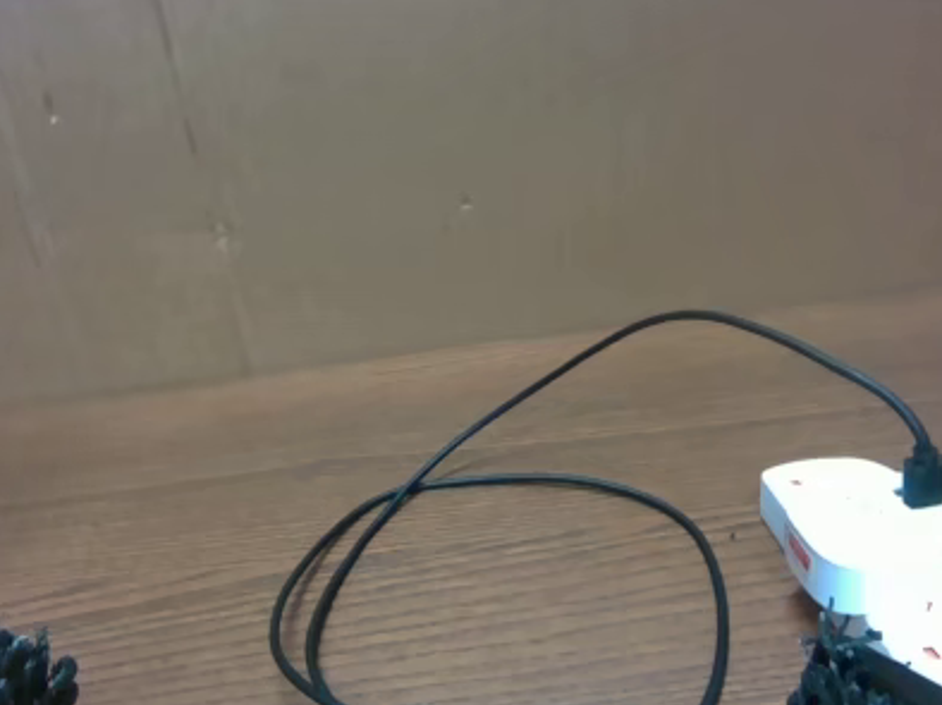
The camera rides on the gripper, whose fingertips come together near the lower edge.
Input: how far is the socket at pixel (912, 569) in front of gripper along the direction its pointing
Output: 157 millimeters.
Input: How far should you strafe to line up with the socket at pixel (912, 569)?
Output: Right 175 millimeters.
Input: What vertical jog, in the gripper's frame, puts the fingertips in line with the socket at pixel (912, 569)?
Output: Down 105 millimeters.
